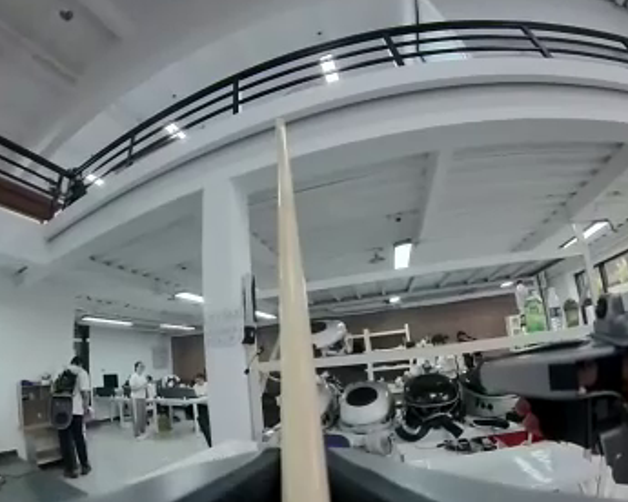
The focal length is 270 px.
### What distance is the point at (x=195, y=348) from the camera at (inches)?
About 206.8 inches

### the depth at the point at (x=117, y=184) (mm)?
About 1970 millimetres

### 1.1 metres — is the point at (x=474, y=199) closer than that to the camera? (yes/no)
No

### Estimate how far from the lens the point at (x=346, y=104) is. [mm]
About 1713 millimetres

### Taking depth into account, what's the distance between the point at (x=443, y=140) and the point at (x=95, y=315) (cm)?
About 574.9 centimetres

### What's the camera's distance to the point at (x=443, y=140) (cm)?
About 167.2 centimetres

